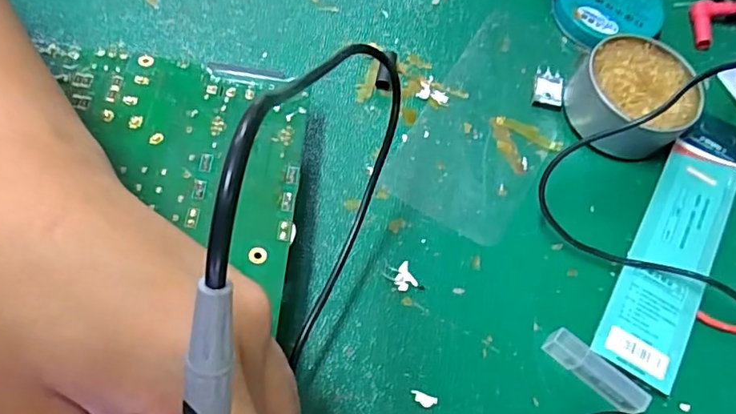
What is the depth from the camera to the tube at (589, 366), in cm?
25.1
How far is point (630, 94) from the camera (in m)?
0.291
